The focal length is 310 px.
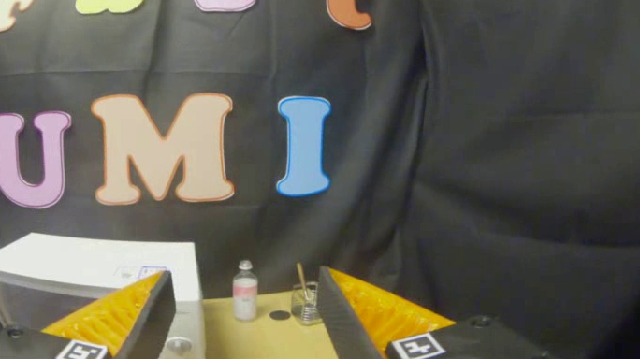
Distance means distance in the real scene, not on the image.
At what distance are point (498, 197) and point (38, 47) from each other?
1.37 metres

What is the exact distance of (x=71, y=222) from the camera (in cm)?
57.2

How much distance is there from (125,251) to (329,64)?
78.6 cm

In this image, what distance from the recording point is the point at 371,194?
3.173 ft

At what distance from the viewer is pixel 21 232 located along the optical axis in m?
0.49

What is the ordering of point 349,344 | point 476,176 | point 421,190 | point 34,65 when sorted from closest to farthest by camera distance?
point 349,344
point 34,65
point 476,176
point 421,190

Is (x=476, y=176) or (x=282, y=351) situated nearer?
(x=282, y=351)

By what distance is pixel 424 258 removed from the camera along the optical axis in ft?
3.17

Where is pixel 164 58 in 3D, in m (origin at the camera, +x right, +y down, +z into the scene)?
(-0.389, -0.355, 0.633)

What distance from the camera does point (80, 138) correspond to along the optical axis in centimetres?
56.1

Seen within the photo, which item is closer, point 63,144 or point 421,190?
point 63,144

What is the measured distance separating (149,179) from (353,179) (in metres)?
0.58

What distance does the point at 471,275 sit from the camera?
804mm

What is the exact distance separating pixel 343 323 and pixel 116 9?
0.92m

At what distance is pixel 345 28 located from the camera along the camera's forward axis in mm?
856

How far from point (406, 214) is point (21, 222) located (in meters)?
1.21

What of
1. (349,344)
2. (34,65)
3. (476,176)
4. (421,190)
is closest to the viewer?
(349,344)

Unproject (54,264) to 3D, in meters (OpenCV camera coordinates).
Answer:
(-0.443, 0.192, 0.353)

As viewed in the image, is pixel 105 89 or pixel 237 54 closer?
pixel 105 89

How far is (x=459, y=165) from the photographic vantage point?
871mm

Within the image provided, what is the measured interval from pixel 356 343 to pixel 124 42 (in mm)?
846

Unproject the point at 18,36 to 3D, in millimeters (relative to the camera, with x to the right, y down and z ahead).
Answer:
(-805, -440, 408)

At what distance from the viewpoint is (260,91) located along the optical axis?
0.76m
